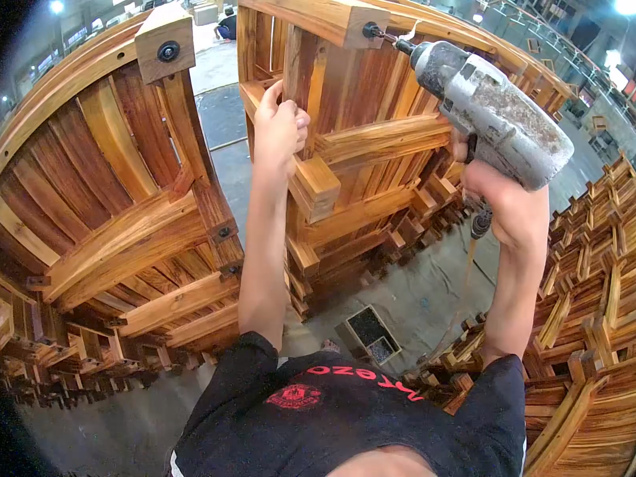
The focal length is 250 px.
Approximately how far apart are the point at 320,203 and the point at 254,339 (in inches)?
9.29

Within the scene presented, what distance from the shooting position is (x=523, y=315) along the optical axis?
0.699 feet

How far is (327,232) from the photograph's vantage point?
2.351 ft

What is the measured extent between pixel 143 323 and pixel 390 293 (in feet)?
4.615

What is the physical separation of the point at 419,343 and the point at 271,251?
139.4 centimetres

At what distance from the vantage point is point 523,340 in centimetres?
23.2

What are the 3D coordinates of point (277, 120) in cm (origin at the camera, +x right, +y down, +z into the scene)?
(-4.9, -13.5, 25.6)

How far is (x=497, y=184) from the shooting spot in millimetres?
133

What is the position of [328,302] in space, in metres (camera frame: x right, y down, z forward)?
(0.056, 0.382, 1.418)

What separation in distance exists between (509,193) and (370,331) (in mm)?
1418

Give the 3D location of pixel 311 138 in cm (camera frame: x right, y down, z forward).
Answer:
(-1.2, -15.2, 35.3)

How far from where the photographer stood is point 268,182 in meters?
0.264

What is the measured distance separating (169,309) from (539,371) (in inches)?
48.28

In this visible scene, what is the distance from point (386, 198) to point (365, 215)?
0.294 ft

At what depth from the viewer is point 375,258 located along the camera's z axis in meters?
1.353

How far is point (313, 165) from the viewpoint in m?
0.384

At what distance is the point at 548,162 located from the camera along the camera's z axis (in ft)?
0.277

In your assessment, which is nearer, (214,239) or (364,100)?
(214,239)

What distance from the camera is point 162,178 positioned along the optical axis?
322 millimetres
